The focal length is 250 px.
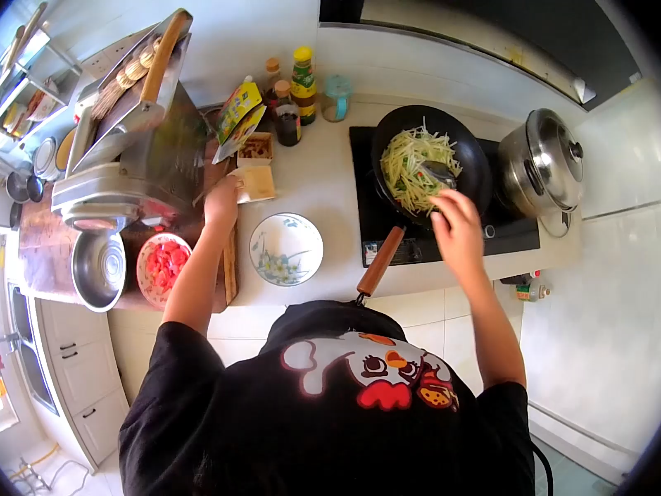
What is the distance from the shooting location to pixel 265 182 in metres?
0.594

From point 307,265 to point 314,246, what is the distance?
5.4cm

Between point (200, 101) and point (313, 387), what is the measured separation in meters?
0.763

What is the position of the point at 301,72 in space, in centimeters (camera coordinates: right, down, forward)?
(-5.9, -38.8, 46.3)

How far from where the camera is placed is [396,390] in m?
0.206

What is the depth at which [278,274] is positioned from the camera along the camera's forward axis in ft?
2.039

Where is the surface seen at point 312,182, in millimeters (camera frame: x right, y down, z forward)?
(-46, -177, 669)

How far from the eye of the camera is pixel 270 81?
1.615ft

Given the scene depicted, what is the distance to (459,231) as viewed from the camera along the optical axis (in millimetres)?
337

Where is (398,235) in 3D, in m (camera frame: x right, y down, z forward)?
(0.134, -0.023, 0.491)

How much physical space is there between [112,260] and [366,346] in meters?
0.732

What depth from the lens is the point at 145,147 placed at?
12.38 inches

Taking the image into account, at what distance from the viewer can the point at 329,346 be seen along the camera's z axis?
244 millimetres

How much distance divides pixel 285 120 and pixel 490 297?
0.559 metres

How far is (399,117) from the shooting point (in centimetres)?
58.7

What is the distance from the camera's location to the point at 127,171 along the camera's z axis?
280 millimetres

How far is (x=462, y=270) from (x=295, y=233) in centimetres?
42.2
